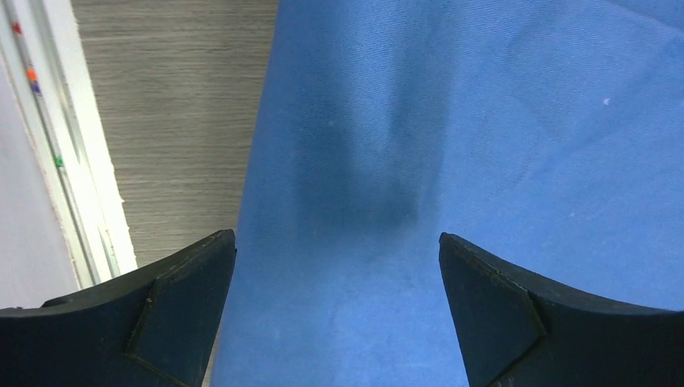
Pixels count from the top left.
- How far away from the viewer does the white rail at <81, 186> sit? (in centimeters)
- ~25.4 cm.
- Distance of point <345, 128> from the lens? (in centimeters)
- ~14.2 cm.
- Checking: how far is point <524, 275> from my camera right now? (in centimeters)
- ~9.5 cm.
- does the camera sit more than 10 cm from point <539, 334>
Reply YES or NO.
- NO.
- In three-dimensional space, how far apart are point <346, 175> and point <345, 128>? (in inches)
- ~0.8 in.
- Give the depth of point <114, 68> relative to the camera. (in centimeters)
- ~21.0 cm.
